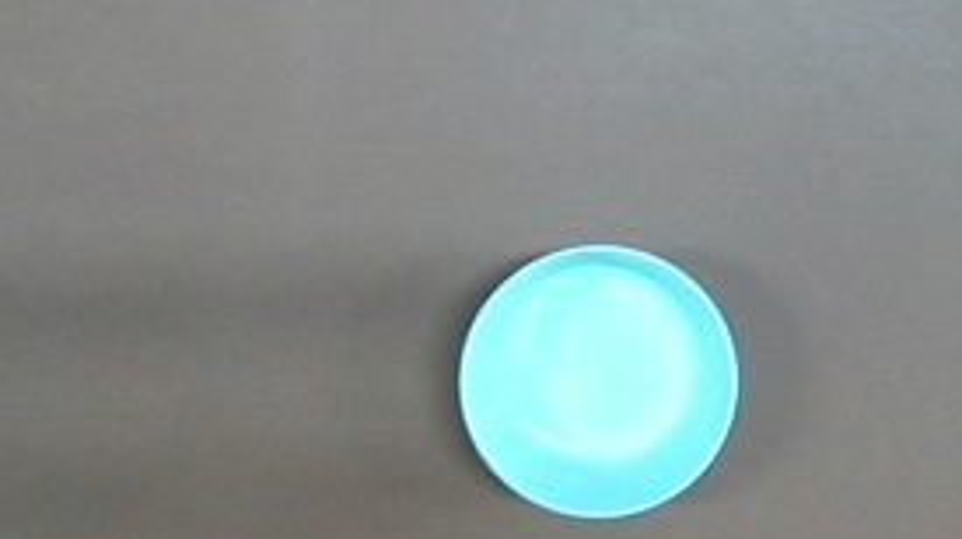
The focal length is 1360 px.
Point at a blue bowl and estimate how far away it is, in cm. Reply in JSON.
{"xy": [599, 386], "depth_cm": 62.4}
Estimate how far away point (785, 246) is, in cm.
61.7
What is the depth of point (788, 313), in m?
0.622
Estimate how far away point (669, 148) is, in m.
0.610
